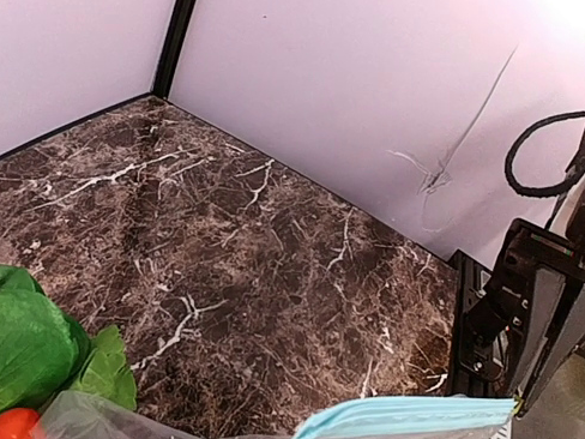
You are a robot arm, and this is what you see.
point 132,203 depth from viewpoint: 53.5 cm
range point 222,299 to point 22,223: 26.8 cm
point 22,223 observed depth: 42.9 cm
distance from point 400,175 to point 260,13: 41.2 cm
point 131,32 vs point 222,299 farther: point 131,32
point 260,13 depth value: 72.6 cm
